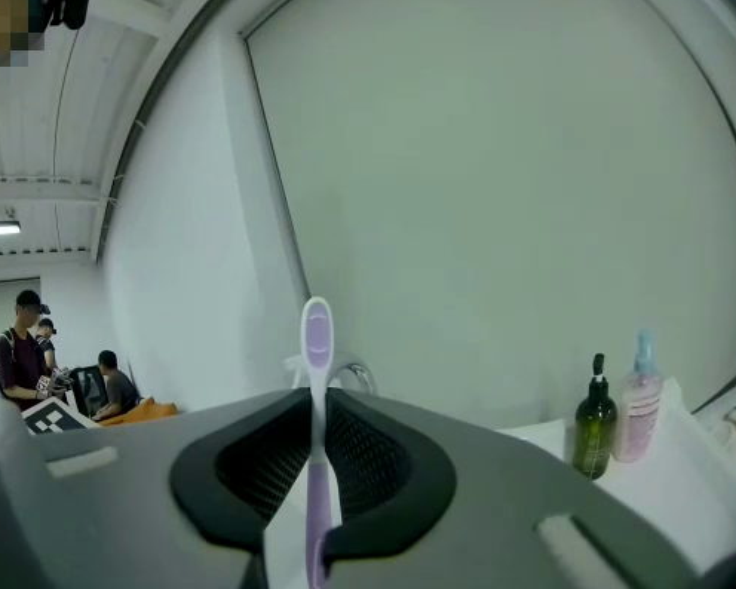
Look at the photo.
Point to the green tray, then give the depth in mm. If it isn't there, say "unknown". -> unknown
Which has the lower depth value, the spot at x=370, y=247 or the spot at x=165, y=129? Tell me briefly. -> The spot at x=370, y=247 is nearer the lens.
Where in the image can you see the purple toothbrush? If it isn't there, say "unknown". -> x=316, y=402
